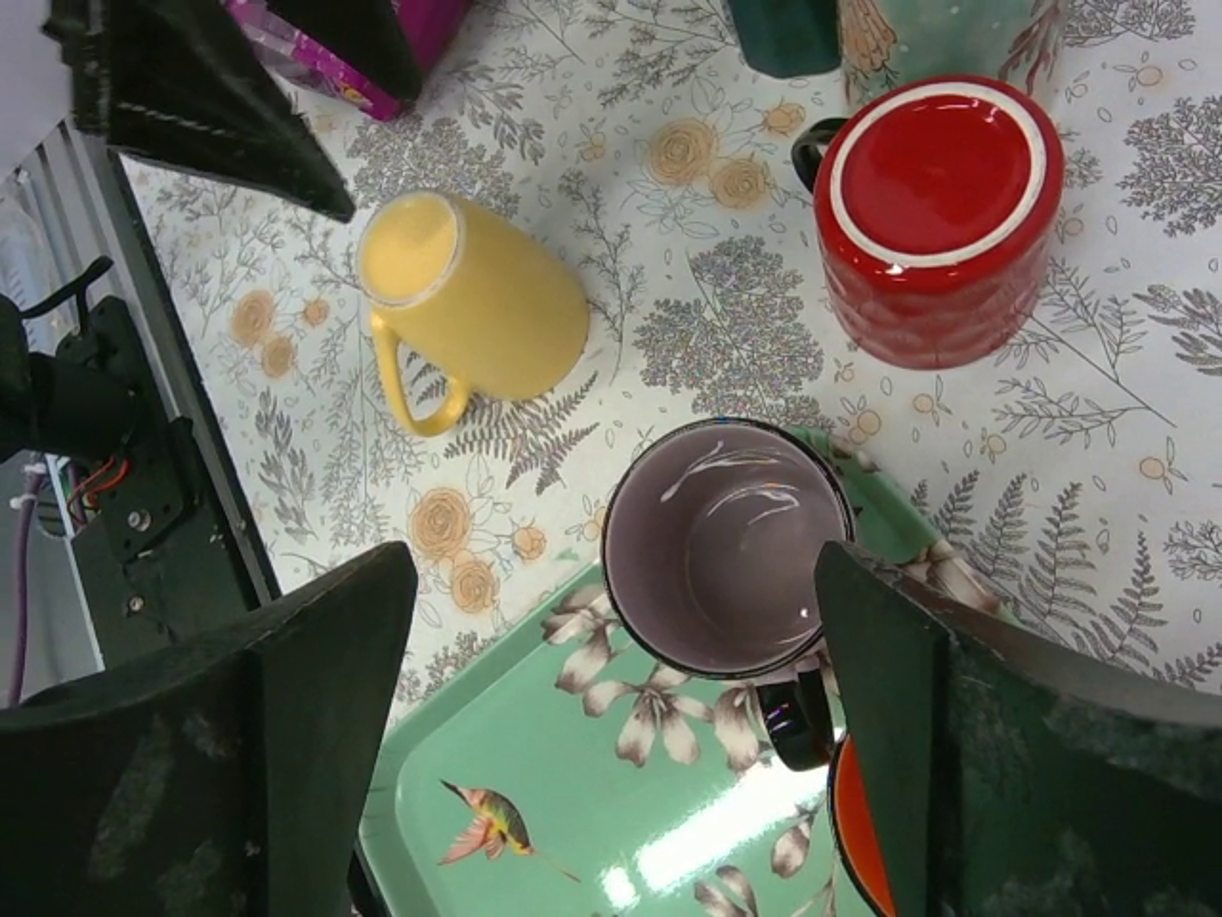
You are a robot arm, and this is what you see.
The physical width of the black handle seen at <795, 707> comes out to 0.021 meters.
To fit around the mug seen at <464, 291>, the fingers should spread 0.100 meters.
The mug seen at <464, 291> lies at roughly 0.319 meters from the camera.
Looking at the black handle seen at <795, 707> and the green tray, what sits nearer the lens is the black handle.
